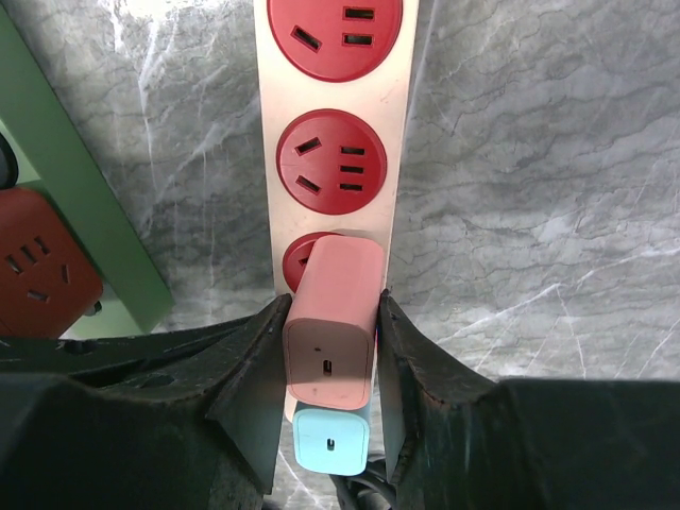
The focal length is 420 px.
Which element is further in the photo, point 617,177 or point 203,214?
point 203,214

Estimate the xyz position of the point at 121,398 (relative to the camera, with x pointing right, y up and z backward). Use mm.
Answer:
(-23, -15, -42)

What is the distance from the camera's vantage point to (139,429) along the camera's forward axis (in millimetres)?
48

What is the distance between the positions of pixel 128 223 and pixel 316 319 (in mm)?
137

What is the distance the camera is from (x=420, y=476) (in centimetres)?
6.7

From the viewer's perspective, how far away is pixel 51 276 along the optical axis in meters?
0.164

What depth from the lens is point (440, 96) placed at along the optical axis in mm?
149

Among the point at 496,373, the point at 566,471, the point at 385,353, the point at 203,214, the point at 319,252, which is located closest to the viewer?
the point at 566,471

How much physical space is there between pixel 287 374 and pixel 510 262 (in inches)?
4.25

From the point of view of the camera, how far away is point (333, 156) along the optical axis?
13.5cm

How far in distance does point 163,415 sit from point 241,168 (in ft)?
0.470

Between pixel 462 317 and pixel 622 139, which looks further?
pixel 462 317

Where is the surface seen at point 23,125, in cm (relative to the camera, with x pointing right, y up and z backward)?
(-12.7, 5.0, -16.2)

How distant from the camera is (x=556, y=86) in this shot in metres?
0.140

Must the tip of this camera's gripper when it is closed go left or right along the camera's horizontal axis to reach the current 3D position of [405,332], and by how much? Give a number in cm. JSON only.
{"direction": "right", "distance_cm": 2.0}

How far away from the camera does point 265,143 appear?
5.48 inches

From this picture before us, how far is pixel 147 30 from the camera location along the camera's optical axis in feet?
0.507

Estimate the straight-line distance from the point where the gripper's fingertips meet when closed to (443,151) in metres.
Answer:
0.072

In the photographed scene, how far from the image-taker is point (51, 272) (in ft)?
0.539

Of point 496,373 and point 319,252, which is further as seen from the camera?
point 496,373

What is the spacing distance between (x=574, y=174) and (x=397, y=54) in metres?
0.085

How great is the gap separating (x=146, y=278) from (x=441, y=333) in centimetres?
15.5

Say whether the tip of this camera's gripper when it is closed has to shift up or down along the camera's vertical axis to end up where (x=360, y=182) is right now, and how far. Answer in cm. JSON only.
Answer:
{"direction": "up", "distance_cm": 4.2}

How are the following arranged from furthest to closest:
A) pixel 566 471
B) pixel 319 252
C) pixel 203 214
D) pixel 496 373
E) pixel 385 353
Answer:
pixel 496 373, pixel 203 214, pixel 319 252, pixel 385 353, pixel 566 471

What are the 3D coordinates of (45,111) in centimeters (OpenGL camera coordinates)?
(-12.5, 5.8, -17.1)

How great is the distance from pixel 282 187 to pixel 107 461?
11.2 centimetres

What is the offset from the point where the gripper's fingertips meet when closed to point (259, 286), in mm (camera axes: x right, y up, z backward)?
(-41, 1, -69)
